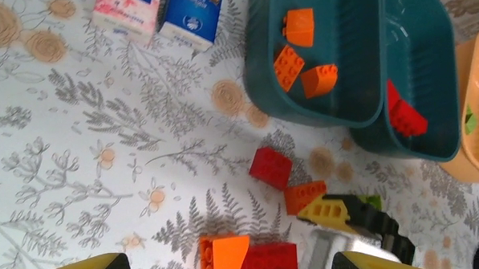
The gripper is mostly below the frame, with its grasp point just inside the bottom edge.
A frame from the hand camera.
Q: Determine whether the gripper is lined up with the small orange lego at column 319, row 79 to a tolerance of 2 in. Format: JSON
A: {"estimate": false}
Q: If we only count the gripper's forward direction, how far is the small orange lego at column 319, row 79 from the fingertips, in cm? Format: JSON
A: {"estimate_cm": 29.6}
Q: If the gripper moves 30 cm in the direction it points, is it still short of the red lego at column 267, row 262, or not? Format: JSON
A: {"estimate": false}
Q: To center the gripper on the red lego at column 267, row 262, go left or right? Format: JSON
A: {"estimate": "right"}
